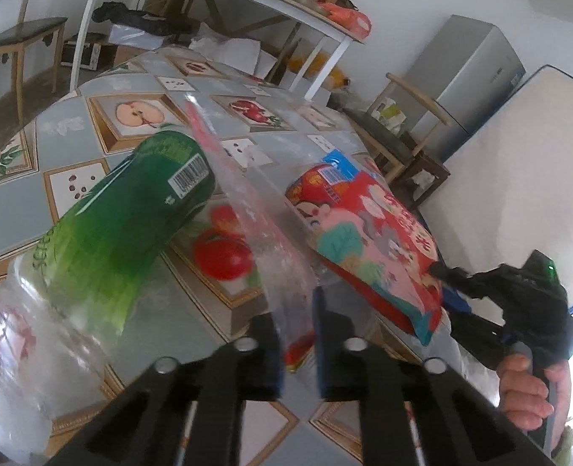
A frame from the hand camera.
what is the distance from camera to the spot at pixel (441, 125) minus the distance to the point seen at (130, 220)
In inches, please.
=> 40.4 in
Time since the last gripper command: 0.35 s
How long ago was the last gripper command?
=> 0.35 seconds ago.
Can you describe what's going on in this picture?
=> A dark gripper hovers over a surface covered in a checked pattern with pictures of fruit, where several shiny packages are lying. A hand is holding a black device at the right edge. Wooden chairs and assorted clutter can be seen in the background.
Looking at this photo, would you say the spot at pixel (103, 90) is nearer to the camera than the spot at pixel (324, 10)?
=> yes
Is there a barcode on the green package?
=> Yes, the green package has a barcode on it.
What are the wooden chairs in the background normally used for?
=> Sitting on.
